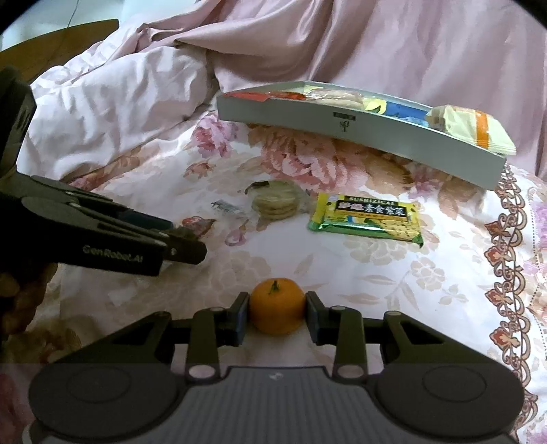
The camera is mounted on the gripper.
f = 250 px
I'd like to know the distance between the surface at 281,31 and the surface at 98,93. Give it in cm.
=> 34.0 centimeters
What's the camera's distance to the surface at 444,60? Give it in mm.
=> 338 millimeters
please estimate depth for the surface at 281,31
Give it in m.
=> 0.362 meters
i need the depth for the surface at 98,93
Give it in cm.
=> 26.3 centimeters
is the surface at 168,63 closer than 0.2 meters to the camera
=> No
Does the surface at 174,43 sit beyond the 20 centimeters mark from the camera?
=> Yes
